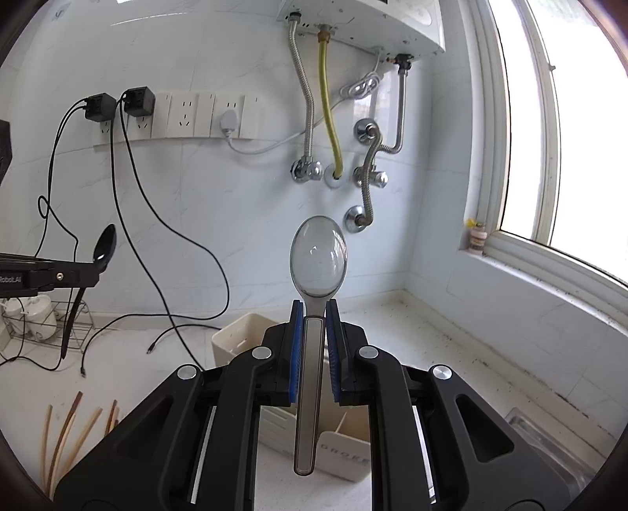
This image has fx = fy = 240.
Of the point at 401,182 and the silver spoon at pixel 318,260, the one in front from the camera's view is the silver spoon at pixel 318,260.
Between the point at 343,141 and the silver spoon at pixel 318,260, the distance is 42 cm.
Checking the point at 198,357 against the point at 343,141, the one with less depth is the point at 198,357.
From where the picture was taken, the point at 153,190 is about 37 cm away.
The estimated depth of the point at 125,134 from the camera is 30 cm.
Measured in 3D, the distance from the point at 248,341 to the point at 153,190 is 32 cm.
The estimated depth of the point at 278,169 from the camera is 45 cm.
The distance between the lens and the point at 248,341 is 28 cm.
